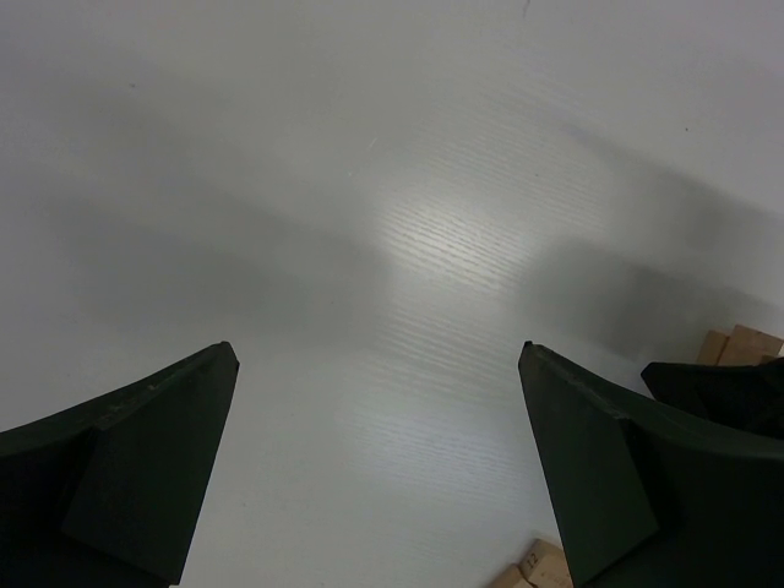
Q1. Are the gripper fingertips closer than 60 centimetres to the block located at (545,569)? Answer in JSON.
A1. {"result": true}

